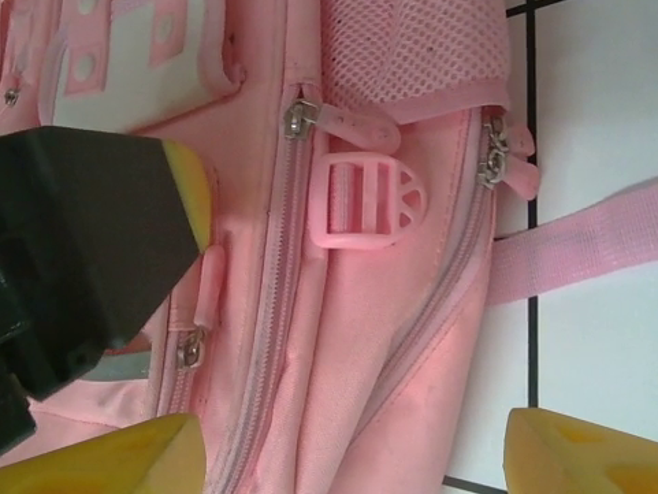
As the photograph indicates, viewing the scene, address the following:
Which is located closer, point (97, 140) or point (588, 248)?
point (97, 140)

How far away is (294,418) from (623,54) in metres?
0.18

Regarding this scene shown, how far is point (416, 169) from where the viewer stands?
0.628 ft

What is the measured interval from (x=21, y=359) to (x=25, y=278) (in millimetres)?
18

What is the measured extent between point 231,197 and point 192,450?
0.12 metres

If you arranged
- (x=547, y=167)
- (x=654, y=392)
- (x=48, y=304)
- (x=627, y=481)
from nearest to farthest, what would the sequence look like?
(x=627, y=481)
(x=48, y=304)
(x=654, y=392)
(x=547, y=167)

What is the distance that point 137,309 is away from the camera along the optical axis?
145 millimetres

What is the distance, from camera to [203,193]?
168 mm

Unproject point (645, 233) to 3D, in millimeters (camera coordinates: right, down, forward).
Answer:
(112, -5, 188)

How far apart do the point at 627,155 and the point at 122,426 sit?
0.677 ft

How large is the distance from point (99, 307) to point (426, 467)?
13.5cm

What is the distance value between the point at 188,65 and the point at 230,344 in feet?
0.36

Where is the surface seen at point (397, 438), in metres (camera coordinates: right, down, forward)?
(0.025, 0.071, 0.200)

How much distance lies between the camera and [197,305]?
192mm

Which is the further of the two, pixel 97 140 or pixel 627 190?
pixel 627 190

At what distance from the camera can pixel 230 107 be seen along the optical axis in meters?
0.21

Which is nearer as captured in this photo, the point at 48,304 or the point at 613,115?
the point at 48,304

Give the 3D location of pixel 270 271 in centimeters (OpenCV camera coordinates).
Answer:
(-2.0, 0.8, 18.6)

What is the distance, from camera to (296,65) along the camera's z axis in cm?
19.8

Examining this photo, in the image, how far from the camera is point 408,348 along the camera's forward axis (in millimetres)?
188

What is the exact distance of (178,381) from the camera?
0.19m

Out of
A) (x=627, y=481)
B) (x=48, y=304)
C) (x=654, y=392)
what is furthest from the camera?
(x=654, y=392)

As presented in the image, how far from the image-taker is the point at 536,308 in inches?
8.30
